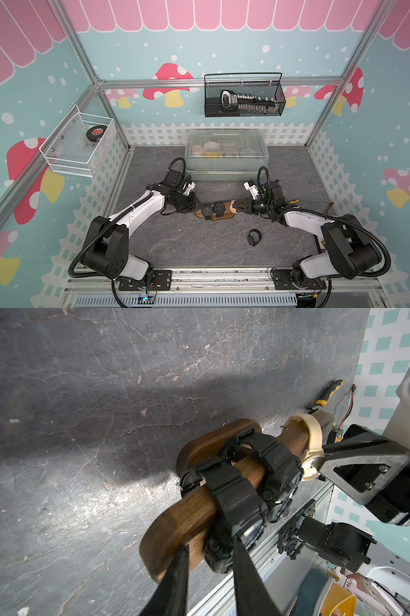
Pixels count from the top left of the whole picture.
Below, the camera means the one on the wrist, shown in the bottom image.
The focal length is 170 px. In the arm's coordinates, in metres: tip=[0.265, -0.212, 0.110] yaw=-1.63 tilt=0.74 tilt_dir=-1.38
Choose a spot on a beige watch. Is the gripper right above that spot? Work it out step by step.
Beige watch: pixel (315, 436)
Going straight down, the gripper lands at: (199, 544)
Offset right in the image ≈ 0.145 m
Offset up in the image ≈ 0.044 m
Image right, in the arm's axes = (cos(yaw), sin(yaw)) = (cos(-1.63), sin(-1.63)) = (-0.059, -0.998)
Image up, in the arm's axes = (-sin(yaw), cos(yaw)) = (0.998, -0.059)
Move = offset right * image right + offset up * image up = 0.145 * (-0.059, -0.998) + 0.044 * (0.998, -0.059) = (0.035, -0.147) m
New position = tip + move = (0.265, -0.212) + (0.035, -0.147) = (0.300, -0.359) m
Distance to move = sqrt(0.035^2 + (-0.147)^2) = 0.151 m
Lined up (within 0.02 m)? 0.151 >= 0.02, so no
